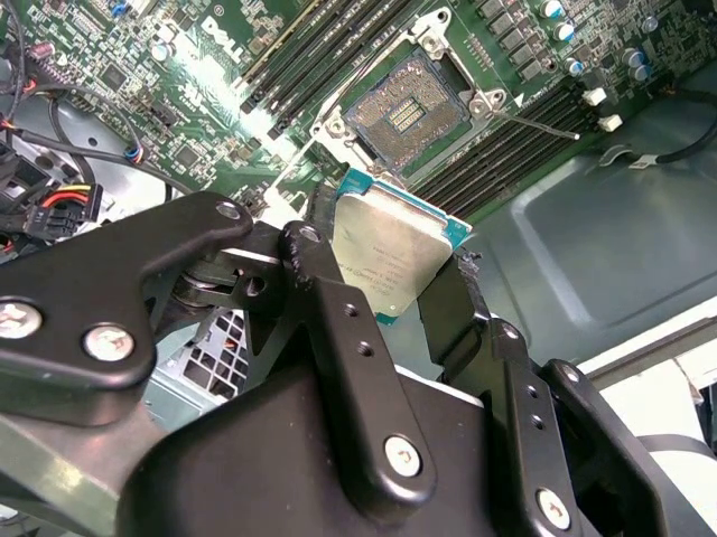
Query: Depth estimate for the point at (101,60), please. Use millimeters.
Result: 252 millimeters.
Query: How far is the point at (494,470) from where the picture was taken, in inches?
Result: 3.0 inches, roughly.
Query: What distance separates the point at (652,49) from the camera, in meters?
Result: Looks like 0.244 meters.
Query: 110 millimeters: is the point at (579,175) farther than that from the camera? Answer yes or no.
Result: Yes.
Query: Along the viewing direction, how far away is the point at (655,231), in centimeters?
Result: Estimated at 20.9 centimeters.
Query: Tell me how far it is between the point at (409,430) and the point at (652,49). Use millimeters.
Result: Estimated: 278 millimeters.
